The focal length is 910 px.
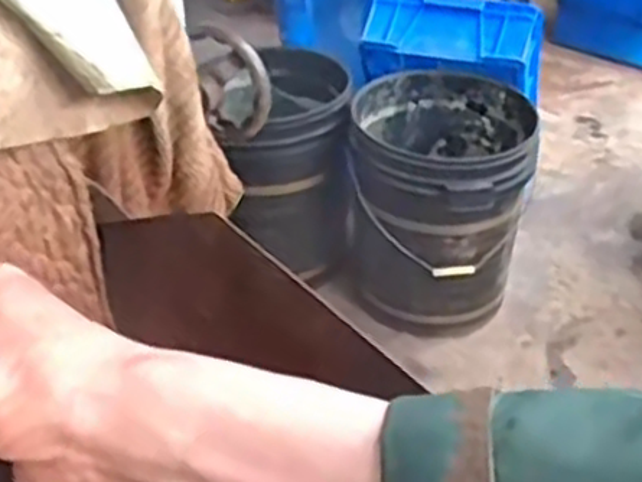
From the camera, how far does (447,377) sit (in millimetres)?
1848

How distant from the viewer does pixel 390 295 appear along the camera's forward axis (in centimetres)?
191.8

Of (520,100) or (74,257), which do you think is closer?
(74,257)

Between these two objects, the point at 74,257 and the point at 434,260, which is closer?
the point at 74,257

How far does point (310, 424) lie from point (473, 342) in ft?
5.374

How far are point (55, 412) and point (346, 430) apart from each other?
9.0cm

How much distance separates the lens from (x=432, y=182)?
65.72 inches

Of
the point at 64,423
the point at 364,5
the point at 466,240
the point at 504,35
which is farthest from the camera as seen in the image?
the point at 364,5

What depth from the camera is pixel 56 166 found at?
1.711 ft

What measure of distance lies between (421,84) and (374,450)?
1.741 metres

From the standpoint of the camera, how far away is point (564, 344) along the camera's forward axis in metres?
1.896

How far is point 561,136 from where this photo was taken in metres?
2.676

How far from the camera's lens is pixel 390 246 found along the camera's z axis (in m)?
1.829

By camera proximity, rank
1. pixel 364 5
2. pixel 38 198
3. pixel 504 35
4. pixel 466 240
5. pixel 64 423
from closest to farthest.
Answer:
pixel 64 423
pixel 38 198
pixel 466 240
pixel 504 35
pixel 364 5

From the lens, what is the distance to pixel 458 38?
1.938 meters

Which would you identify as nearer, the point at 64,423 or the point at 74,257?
the point at 64,423

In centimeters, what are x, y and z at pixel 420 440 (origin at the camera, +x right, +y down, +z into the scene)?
(2.9, 5.9, 26.8)

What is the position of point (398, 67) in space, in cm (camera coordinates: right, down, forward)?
(16.7, -37.3, 195.9)

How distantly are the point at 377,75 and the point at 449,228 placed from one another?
43.1cm

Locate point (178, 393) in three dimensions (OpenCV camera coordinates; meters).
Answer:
(-0.044, 0.047, 0.282)

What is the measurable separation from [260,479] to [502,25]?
1.778m

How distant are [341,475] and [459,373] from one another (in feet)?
5.356

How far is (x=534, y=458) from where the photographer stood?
0.254 metres
